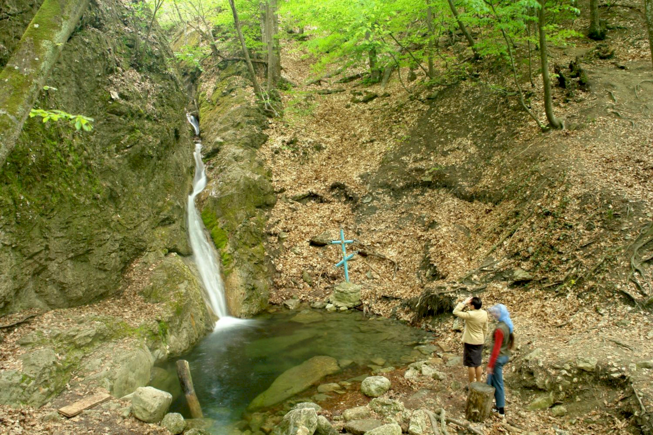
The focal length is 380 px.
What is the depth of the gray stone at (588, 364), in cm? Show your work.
Endpoints: (576, 362), (597, 362)
True size ≈ 31.6 cm
Size in the image = 597 - 576 = 21 px
Depth = focal length * true size / size in the image = 380 * 31.6 / 21 = 571.8 cm
